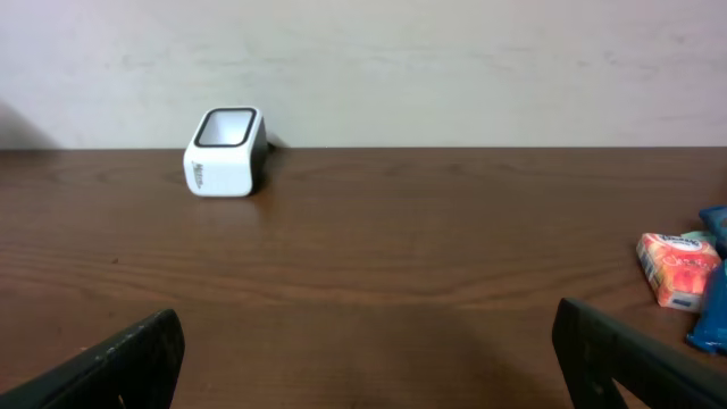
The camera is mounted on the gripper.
**Question:** Operator check: the orange snack packet near column 679, row 260 left or right of TCP?
[1] right
[2] left
**Answer:** 1

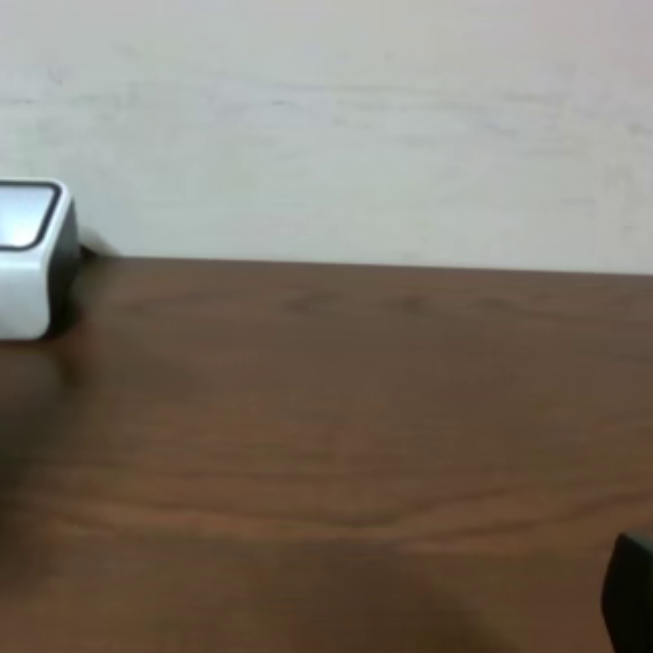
**Question:** Operator check: the white barcode scanner near column 1, row 295 left or right of TCP?
[1] left
[2] right
**Answer:** 1

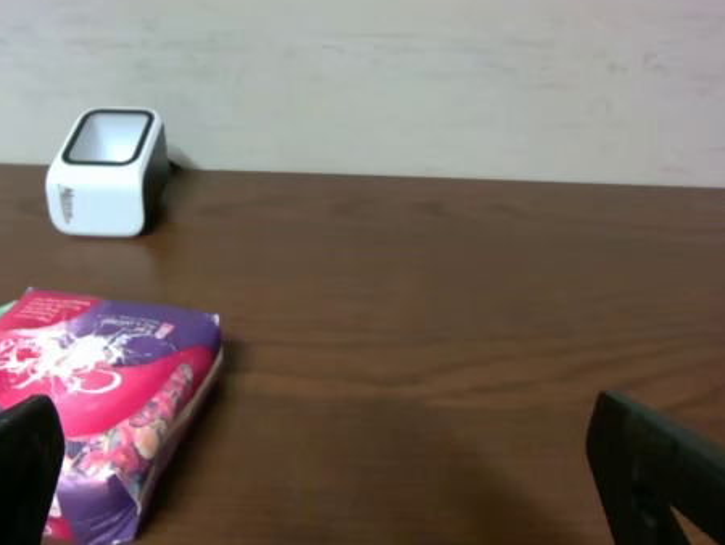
**Question:** Operator check: the white barcode scanner near column 108, row 168 left or right of TCP?
[1] left
[2] right
**Answer:** 1

